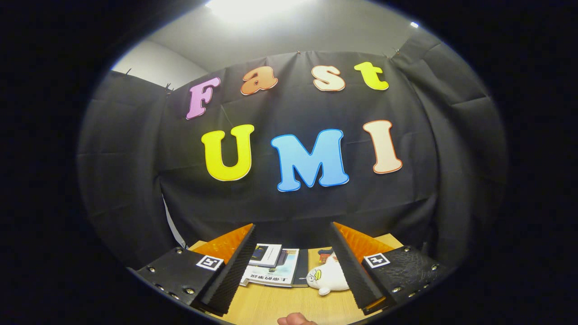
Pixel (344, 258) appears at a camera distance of 9 centimeters.
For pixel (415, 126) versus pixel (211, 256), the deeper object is pixel (415, 126).
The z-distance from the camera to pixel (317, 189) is 69 centimeters.
